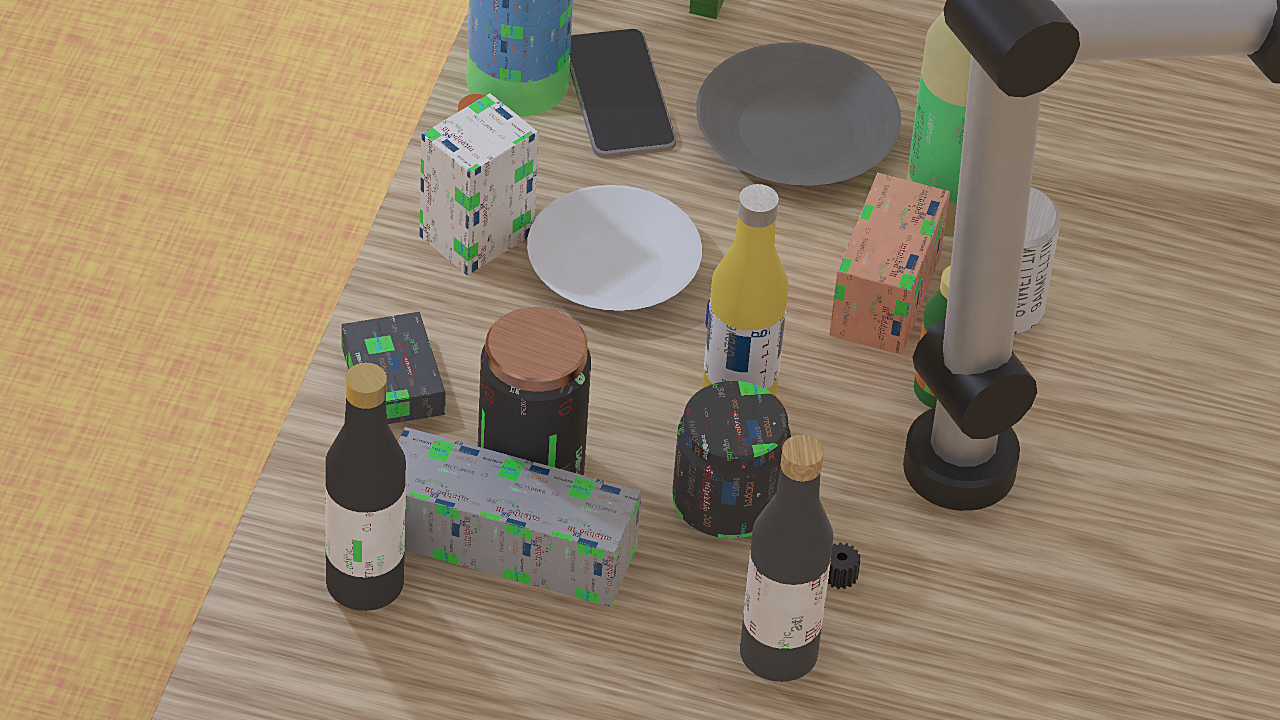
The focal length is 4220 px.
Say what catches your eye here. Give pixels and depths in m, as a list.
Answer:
- jar (728, 457): 3.221 m
- box (889, 263): 3.398 m

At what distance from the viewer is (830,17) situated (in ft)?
12.16

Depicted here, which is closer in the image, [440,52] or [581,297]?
[581,297]

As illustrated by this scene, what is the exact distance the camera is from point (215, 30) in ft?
15.32

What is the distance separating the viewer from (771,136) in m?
3.60

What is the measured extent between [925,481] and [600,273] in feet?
1.14

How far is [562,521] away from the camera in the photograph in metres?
3.21

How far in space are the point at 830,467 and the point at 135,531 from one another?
1.05 m

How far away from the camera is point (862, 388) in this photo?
3407mm

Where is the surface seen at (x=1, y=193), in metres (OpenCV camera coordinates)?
(-0.678, -0.177, 4.482)

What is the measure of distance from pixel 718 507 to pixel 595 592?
0.387 ft

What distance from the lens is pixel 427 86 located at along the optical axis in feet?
15.18

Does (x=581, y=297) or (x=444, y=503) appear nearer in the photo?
(x=444, y=503)

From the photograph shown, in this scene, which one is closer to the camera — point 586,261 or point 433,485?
point 433,485

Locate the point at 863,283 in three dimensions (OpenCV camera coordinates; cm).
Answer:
(18.0, -6.1, 339.0)

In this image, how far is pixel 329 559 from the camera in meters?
3.20

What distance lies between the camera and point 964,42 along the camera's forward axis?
299.1cm

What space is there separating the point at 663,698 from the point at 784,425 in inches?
9.21
